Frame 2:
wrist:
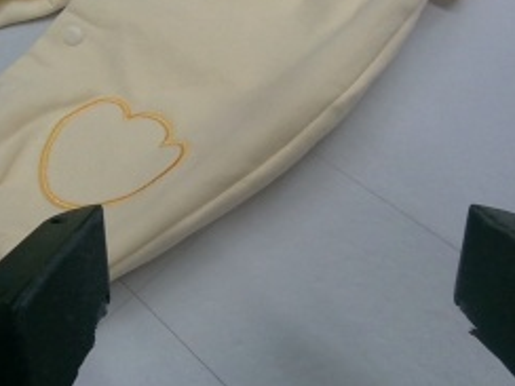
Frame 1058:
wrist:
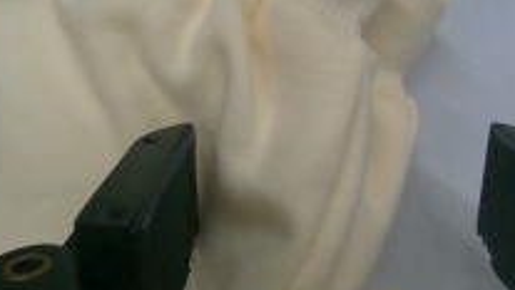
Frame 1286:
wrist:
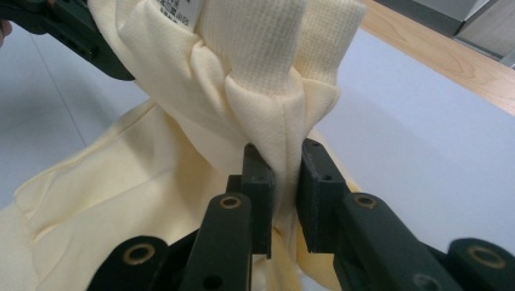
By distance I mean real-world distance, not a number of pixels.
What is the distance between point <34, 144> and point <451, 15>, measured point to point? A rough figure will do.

Roughly 1659 millimeters.

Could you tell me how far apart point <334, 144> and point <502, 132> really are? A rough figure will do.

Roughly 143 millimeters.

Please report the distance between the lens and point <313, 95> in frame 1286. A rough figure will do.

Roughly 93 millimeters.

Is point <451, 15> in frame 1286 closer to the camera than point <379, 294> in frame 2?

Nope.

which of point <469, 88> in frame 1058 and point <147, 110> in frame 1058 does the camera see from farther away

Point <469, 88> in frame 1058.

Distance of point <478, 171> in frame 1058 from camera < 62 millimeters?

Nope.

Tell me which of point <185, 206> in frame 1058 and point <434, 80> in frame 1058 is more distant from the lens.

Point <434, 80> in frame 1058.

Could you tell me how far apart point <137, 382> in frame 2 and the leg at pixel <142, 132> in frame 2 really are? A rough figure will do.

Roughly 100 millimeters.

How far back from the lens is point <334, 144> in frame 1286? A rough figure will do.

Roughly 212 millimeters.

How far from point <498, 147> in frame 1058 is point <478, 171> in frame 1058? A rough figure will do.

Roughly 39 millimeters.

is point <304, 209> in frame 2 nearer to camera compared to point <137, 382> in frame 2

Nope.

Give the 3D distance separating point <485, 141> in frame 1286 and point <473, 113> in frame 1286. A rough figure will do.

Roughly 30 millimeters.

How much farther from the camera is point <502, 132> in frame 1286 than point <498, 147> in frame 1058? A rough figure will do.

130 millimeters.

